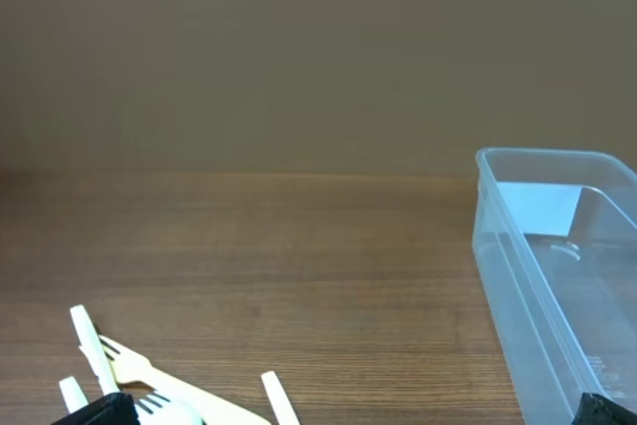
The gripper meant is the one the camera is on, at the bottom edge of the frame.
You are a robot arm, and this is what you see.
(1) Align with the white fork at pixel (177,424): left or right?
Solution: Left
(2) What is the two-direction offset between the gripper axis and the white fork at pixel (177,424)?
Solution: Left 10.5 centimetres, then down 13.5 centimetres
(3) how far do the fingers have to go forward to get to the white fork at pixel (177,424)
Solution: Around 12.5 centimetres
